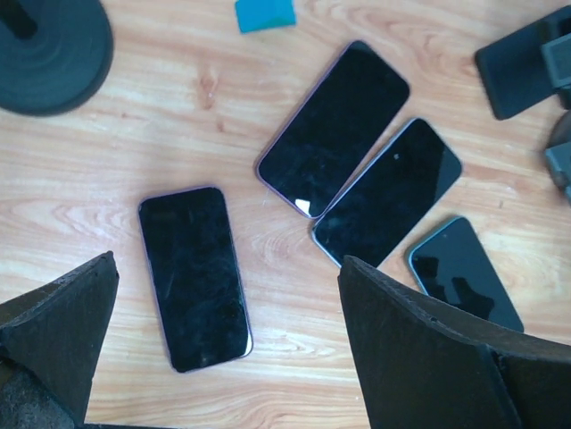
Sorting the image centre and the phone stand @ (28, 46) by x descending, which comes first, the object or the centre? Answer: The centre.
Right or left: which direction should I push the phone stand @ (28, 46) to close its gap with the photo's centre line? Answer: Right.
